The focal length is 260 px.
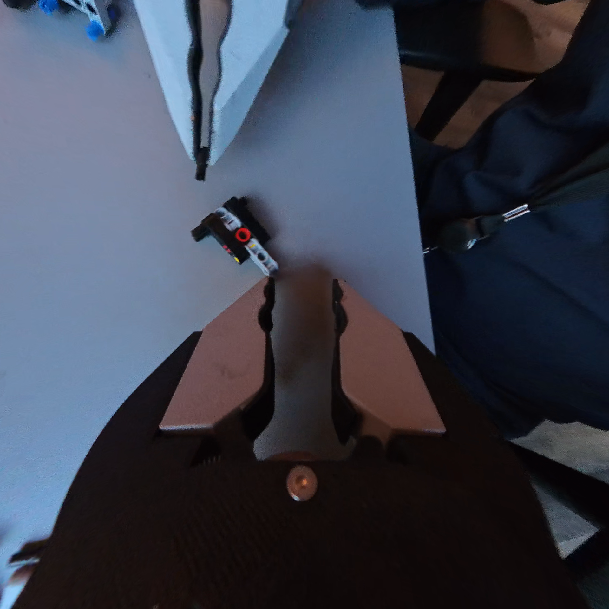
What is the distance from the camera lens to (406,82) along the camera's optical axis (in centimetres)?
117.5

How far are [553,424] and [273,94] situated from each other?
1430 millimetres

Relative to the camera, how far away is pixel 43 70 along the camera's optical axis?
145mm

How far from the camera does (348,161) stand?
187mm

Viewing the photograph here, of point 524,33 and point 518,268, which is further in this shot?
point 524,33

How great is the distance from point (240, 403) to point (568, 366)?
262 millimetres

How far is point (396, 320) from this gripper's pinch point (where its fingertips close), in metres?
0.071

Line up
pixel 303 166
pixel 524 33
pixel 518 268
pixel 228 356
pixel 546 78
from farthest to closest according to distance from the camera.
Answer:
1. pixel 524 33
2. pixel 546 78
3. pixel 518 268
4. pixel 303 166
5. pixel 228 356

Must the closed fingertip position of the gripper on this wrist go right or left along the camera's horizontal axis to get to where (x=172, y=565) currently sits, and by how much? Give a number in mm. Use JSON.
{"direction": "left", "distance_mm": 21}

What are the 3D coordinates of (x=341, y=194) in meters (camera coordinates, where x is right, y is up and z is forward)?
(0.026, 0.078, 0.181)

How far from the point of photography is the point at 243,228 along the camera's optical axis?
145 millimetres

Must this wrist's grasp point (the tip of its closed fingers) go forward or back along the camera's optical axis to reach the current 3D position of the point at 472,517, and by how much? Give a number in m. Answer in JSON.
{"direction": "back", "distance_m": 0.107}

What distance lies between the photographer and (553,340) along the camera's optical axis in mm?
199

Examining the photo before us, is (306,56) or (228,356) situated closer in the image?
(228,356)

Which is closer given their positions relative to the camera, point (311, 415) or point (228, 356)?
point (228, 356)

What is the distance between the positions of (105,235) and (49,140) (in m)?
0.061

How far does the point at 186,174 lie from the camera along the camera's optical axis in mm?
156

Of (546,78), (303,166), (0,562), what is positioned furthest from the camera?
(546,78)

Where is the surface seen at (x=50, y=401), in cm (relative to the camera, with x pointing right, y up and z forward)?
(-11.9, -4.5, 12.0)

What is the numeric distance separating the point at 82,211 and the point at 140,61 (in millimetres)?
107

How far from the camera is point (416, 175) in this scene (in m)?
0.325

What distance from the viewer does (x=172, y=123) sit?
159 millimetres

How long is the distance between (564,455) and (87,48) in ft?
5.205

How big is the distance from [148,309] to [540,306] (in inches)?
10.73

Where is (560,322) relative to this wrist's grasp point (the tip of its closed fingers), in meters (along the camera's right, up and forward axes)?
(0.190, -0.028, 0.037)

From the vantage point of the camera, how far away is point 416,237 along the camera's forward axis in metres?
0.190

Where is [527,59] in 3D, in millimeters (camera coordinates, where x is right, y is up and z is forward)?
(269, 295, 308)
